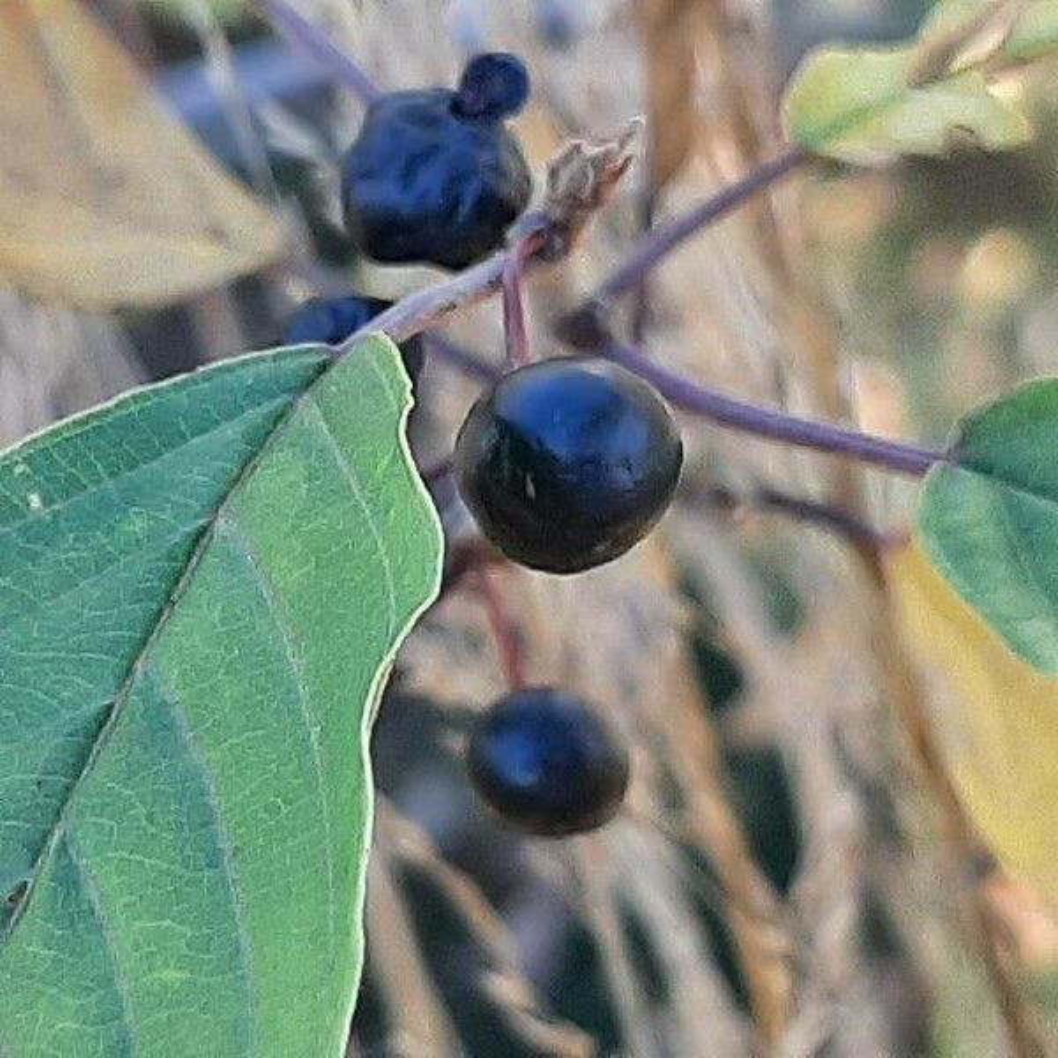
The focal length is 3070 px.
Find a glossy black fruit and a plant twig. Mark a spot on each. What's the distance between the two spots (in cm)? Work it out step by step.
Glossy black fruit: pixel (568, 462), depth: about 10.0 cm
Plant twig: pixel (678, 237), depth: about 12.0 cm
Gap in the image plane: about 1.0 cm
Depth gap = 12.0 - 10.0 = 2.0 cm
Distance = sqrt(gap in the image plane^2 + depth gap^2) = sqrt(1.0^2 + 2.0^2) = 2.2 cm
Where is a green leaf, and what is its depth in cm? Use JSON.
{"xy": [893, 108], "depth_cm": 12.2}
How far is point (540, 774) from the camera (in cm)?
12.4
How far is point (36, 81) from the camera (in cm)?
13.9
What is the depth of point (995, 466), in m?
0.11
